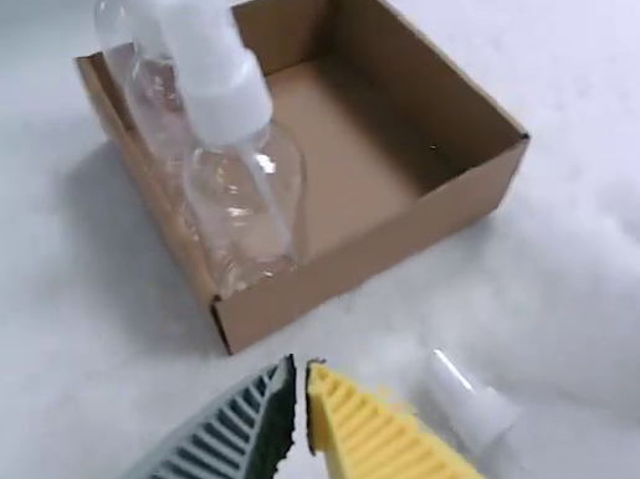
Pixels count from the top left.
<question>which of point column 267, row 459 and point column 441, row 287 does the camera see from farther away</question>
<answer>point column 441, row 287</answer>
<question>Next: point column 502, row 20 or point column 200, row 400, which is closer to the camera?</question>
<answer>point column 200, row 400</answer>
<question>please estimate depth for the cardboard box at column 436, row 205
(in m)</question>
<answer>0.282 metres</answer>
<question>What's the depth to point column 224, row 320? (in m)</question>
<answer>0.257 metres</answer>
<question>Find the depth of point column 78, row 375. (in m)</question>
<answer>0.280 metres</answer>
